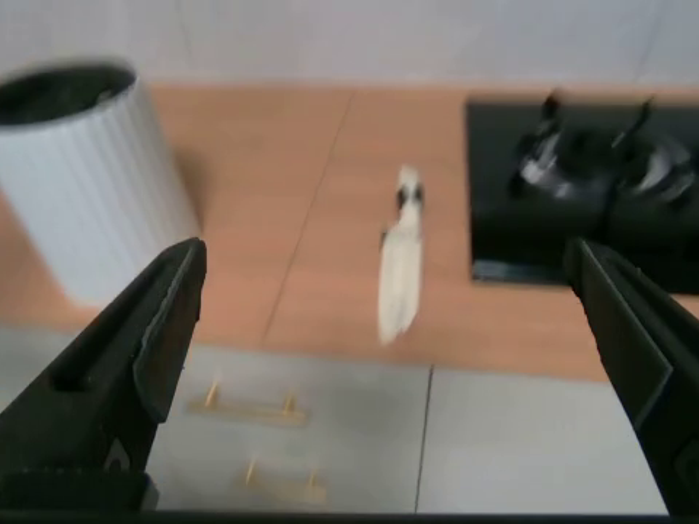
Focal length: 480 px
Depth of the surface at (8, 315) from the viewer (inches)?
19.0 inches
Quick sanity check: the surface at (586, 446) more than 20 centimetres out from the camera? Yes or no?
Yes
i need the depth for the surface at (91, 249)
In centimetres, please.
44.6 centimetres
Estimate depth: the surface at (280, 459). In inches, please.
16.4 inches
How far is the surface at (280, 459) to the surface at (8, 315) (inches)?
12.4 inches
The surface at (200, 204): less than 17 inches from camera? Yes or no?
No
